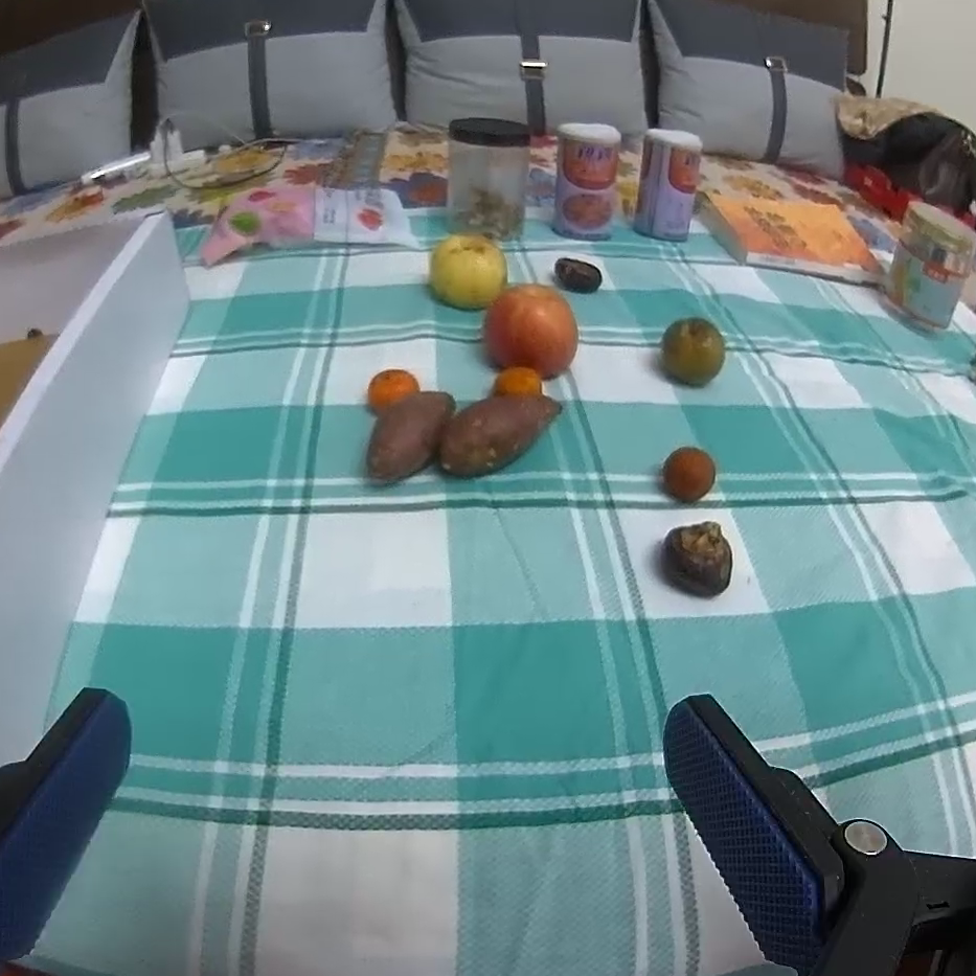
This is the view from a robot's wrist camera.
- If motion from the red apple seen at (530, 328)'s position to the small orange fruit seen at (688, 474)'s position continued one more equal step, would it end up to the left or right of the small orange fruit seen at (688, 474)?
[A] left [B] right
- [B] right
- Dragging a cursor across the photo from the left edge to the right edge, which would it pass first, the red apple seen at (530, 328) or the book seen at (788, 235)?
[A] the book [B] the red apple
- [B] the red apple
- If a level laser beam moves upward across the image from its bottom, which of the small orange fruit seen at (688, 474) or the yellow apple seen at (467, 271) does it cross first?
[A] the small orange fruit [B] the yellow apple
- [A] the small orange fruit
- For someone behind the camera facing the same way, is the book seen at (788, 235) on their left-hand side?
[A] no [B] yes
- [A] no
- If a visual-servo error is the dark shrivelled fruit seen at (697, 559)'s pixel position minus the yellow apple seen at (467, 271)'s, does the x part of that error point right or left?
[A] left [B] right
- [B] right
